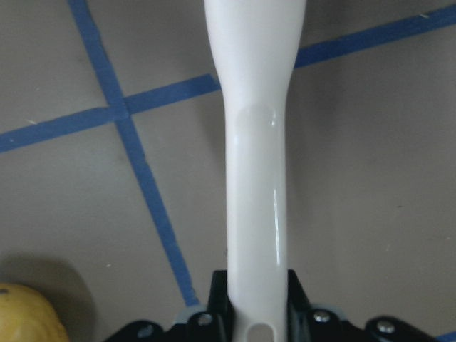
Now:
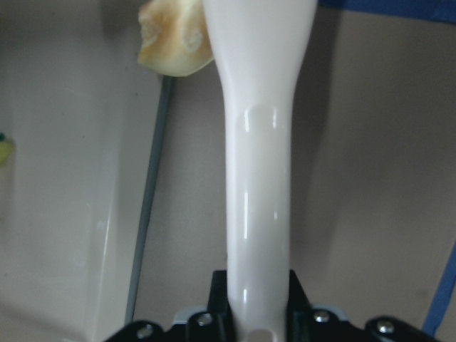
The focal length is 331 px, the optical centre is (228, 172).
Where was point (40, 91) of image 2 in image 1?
out of view
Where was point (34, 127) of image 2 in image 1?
out of view
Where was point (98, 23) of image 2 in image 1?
out of view
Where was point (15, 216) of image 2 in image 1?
out of view
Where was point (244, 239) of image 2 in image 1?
moved
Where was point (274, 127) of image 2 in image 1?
moved
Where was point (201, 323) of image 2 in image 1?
on the gripper
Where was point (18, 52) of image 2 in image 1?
out of view
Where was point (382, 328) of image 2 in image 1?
on the gripper
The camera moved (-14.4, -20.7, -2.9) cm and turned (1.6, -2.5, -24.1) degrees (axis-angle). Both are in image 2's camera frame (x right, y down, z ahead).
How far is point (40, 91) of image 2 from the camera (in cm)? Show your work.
Match in image 1: out of view, so can't triangulate
Depth by eye: about 17.6 cm
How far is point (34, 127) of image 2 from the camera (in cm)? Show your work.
Match in image 1: out of view, so can't triangulate
Depth by eye: about 18.2 cm
